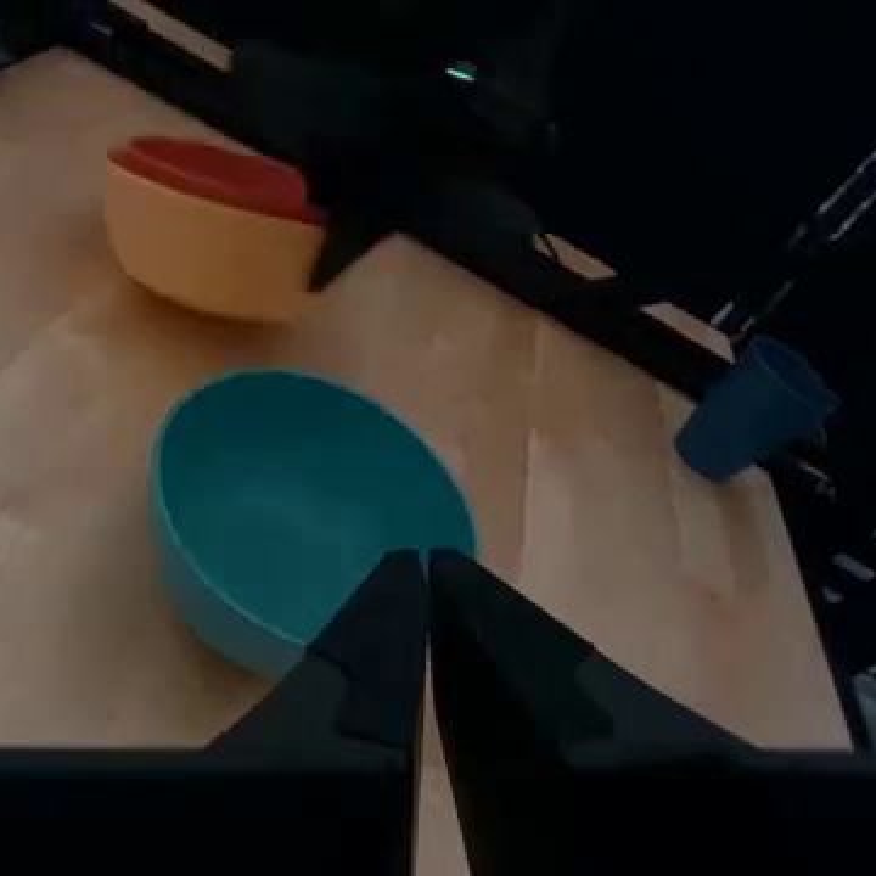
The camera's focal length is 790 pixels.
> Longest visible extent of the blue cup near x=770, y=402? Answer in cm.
12.0 cm.
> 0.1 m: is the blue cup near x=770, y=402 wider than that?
No.
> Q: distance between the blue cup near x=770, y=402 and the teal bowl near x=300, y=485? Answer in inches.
15.8 in.
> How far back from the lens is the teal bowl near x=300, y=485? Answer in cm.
39.1 cm.
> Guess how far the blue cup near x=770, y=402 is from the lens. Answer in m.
0.592 m.
